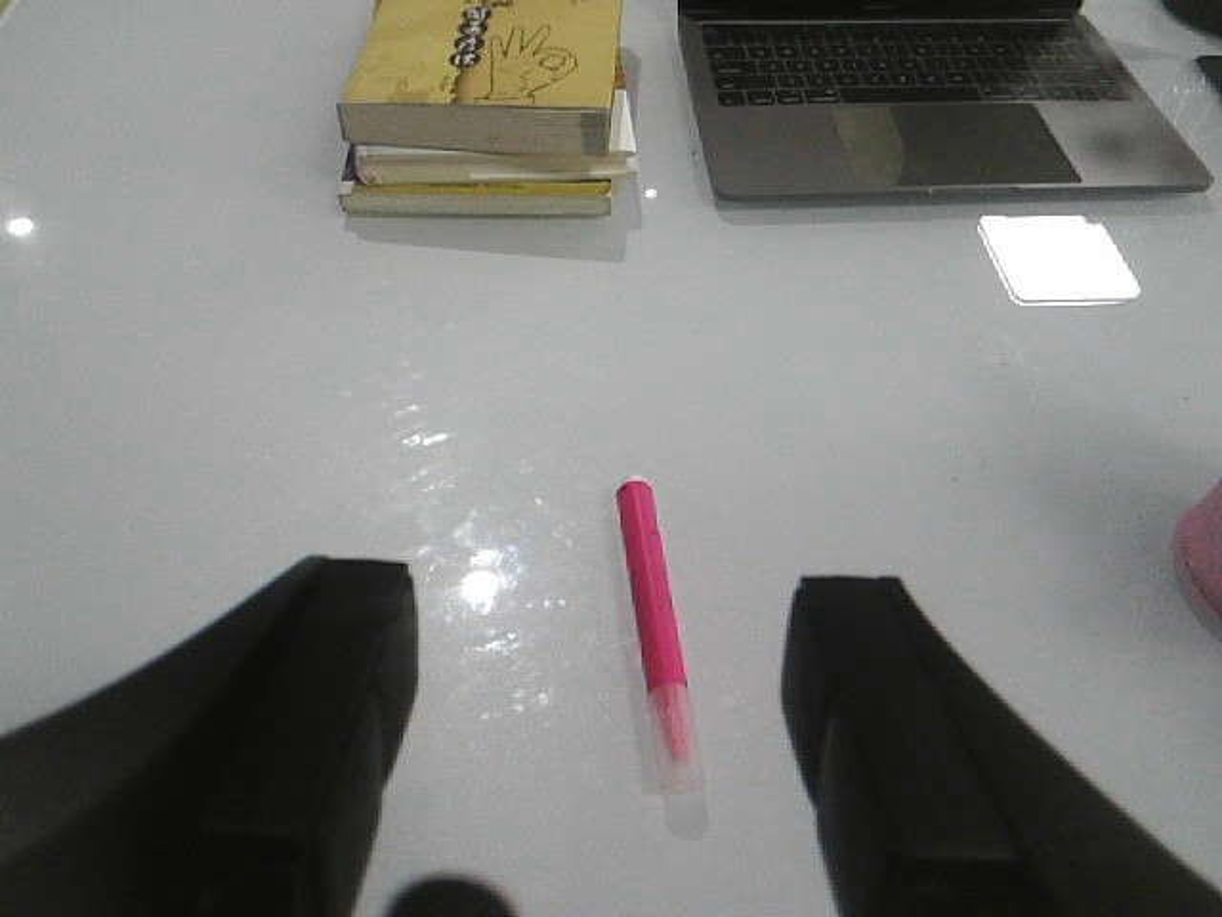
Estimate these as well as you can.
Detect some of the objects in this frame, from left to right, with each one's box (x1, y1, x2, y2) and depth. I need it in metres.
1. book: [338, 0, 622, 155], 0.512 m
2. book: [340, 153, 613, 216], 0.527 m
3. book: [355, 90, 638, 185], 0.520 m
4. pink pen: [617, 478, 703, 793], 0.339 m
5. gray laptop: [678, 0, 1211, 203], 0.610 m
6. white sticky note pad: [978, 216, 1140, 306], 0.529 m

